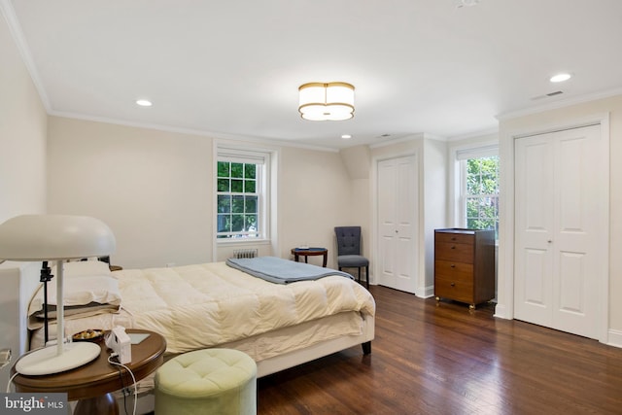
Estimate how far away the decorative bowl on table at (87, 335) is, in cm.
160.8
